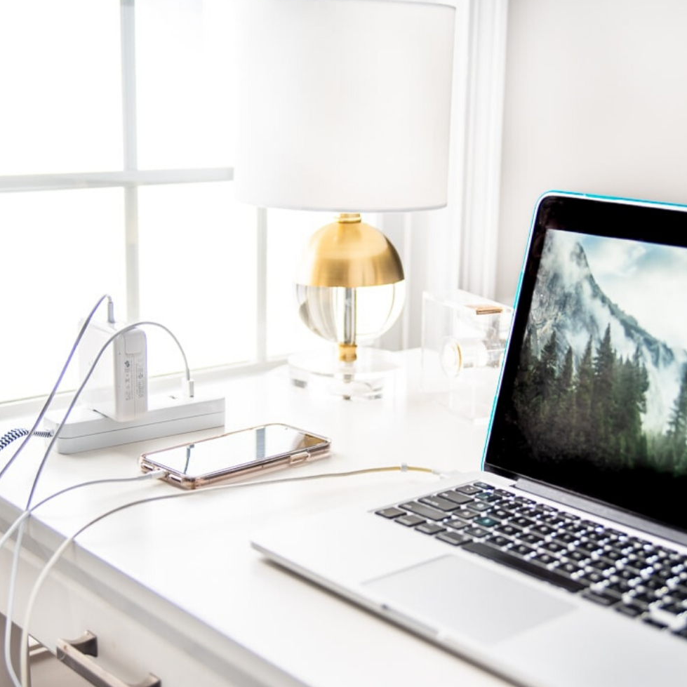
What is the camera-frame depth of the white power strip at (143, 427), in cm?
109.9
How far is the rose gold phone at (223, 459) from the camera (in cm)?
102.0
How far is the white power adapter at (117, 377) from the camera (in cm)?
106.7
